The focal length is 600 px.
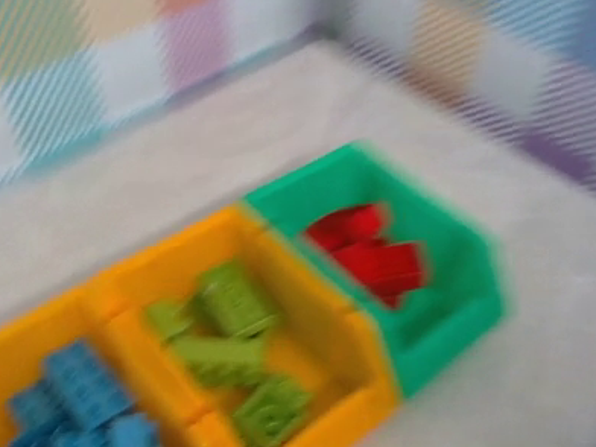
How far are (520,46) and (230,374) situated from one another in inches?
19.32

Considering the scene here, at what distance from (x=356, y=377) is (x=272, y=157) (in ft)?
0.91

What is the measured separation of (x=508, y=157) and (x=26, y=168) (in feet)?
1.61

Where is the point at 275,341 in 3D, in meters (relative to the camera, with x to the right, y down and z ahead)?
(-0.017, 0.089, 0.446)

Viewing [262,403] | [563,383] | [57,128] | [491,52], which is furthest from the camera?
[491,52]

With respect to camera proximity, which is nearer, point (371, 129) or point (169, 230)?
point (169, 230)

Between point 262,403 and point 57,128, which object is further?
point 57,128

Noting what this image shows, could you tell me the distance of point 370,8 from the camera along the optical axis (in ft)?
2.57

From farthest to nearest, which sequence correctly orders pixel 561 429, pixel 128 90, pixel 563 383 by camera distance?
pixel 128 90 > pixel 563 383 > pixel 561 429

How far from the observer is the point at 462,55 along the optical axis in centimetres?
72.0

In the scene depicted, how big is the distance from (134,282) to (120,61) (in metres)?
0.30

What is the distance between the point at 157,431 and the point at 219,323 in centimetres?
10.3

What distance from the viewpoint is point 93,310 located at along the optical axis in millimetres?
368

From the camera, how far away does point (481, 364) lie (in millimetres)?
450

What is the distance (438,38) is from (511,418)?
480 mm

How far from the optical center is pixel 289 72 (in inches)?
28.29

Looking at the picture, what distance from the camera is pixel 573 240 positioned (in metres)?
0.55

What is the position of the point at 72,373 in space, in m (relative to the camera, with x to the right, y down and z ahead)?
(-0.142, 0.094, 0.367)

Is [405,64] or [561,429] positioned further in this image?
[405,64]

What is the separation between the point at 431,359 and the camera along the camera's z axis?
405 mm

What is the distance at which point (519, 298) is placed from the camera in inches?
19.64

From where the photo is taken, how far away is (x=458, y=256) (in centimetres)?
45.3

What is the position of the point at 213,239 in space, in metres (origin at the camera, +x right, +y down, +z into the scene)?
(-0.061, 0.012, 0.431)
